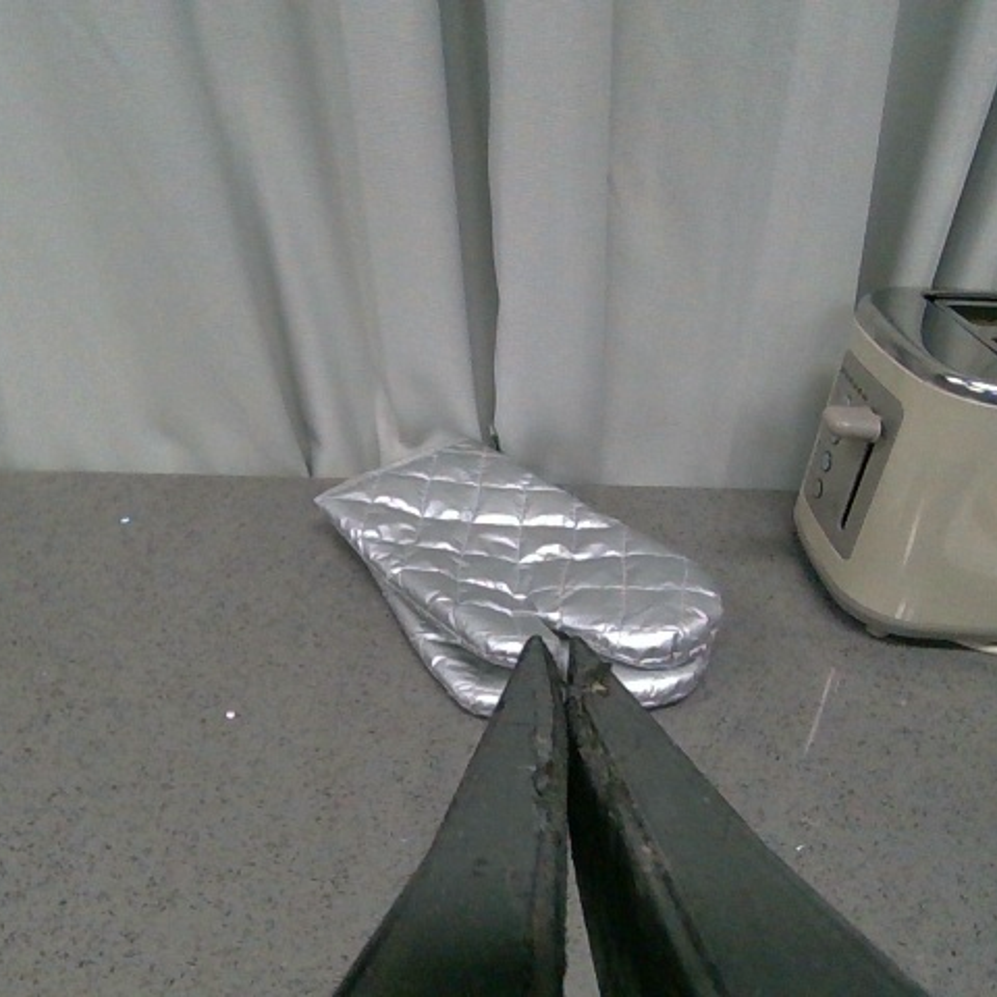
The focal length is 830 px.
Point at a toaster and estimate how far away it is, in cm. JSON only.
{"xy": [960, 514], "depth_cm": 46.6}
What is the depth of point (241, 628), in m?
0.531
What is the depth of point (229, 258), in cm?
58.9
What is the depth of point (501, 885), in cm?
6.2
